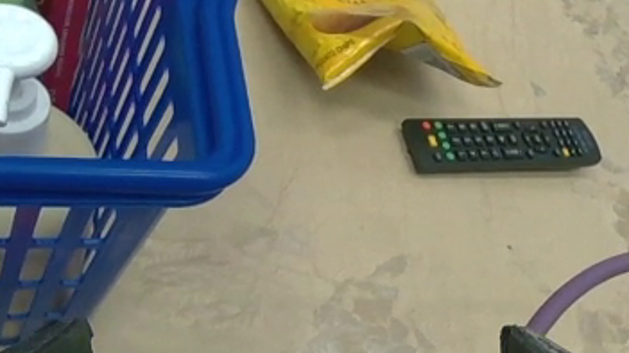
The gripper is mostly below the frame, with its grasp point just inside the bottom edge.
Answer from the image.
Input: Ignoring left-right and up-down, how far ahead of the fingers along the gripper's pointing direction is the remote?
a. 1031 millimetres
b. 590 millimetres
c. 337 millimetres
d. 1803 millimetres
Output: c. 337 millimetres
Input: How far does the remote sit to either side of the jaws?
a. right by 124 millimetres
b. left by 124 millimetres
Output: a. right by 124 millimetres
